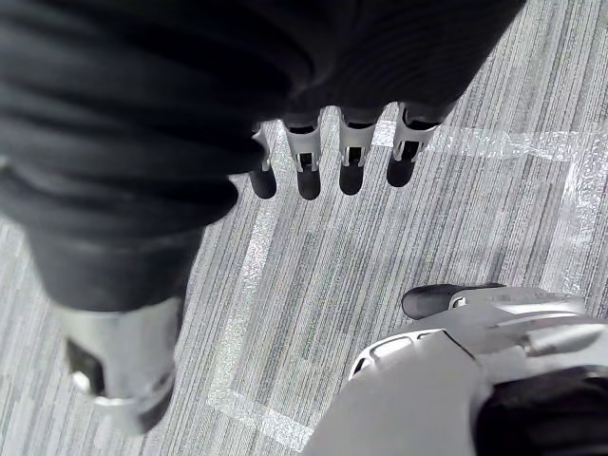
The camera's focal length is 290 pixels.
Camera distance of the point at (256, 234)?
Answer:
69.6 centimetres
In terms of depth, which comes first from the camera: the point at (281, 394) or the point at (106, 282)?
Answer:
The point at (106, 282)
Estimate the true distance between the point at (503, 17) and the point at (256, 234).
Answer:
65.1 centimetres
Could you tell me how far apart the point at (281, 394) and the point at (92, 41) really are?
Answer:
69.3 centimetres
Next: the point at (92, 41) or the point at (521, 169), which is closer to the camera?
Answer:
The point at (92, 41)
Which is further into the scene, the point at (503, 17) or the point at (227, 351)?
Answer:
The point at (227, 351)
